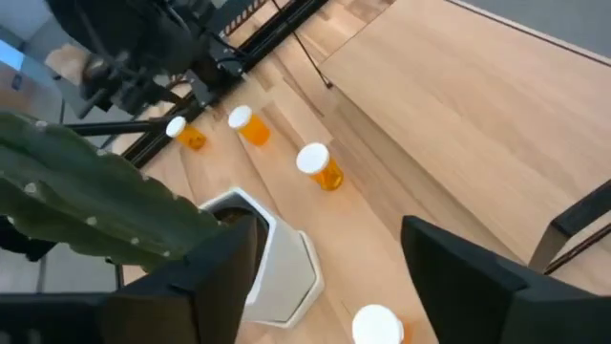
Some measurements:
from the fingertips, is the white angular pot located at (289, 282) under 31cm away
yes
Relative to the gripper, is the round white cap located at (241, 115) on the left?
yes
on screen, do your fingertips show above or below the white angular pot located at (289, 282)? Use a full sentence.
The fingertips appear above the white angular pot located at (289, 282) in the picture.
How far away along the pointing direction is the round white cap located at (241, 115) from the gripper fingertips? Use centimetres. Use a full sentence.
The remaining forward travel before the fingers are even with the round white cap located at (241, 115) is 42cm.
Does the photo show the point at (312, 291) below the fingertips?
Yes.
